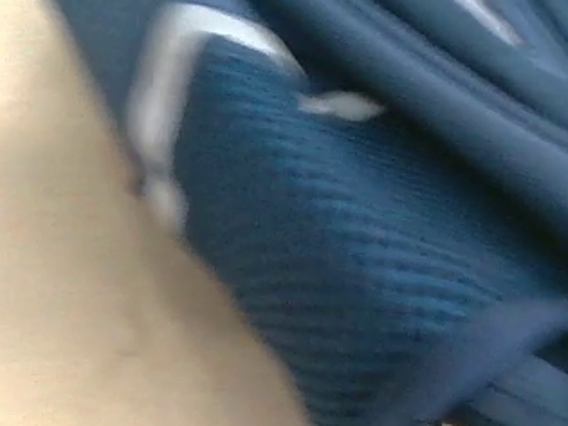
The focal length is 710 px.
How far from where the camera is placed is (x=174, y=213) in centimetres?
14.8

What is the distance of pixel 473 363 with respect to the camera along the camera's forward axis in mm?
98

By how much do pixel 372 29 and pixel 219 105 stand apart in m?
0.044

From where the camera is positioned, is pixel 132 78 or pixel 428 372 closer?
pixel 428 372

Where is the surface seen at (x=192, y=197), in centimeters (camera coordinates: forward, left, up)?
(14.2, 1.8, 0.3)

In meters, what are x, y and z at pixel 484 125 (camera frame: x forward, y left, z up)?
(0.139, -0.040, 0.017)

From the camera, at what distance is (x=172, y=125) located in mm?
143

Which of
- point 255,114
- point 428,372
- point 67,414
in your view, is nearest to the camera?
point 428,372

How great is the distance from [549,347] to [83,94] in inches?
6.66

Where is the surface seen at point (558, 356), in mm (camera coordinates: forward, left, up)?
(107, -44, -23)

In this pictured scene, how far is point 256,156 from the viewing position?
12.8cm

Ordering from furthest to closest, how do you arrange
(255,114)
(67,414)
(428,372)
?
1. (67,414)
2. (255,114)
3. (428,372)

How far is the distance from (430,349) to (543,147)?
54mm

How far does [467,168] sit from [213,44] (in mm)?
55

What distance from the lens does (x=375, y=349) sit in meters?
0.108

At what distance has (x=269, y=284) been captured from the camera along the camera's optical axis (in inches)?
5.00

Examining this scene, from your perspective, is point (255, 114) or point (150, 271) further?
point (150, 271)

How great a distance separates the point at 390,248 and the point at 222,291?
0.373 ft

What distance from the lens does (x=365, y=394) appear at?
0.110m

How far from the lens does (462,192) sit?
0.452 ft

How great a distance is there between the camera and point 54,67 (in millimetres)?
227

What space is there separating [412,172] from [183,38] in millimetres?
50
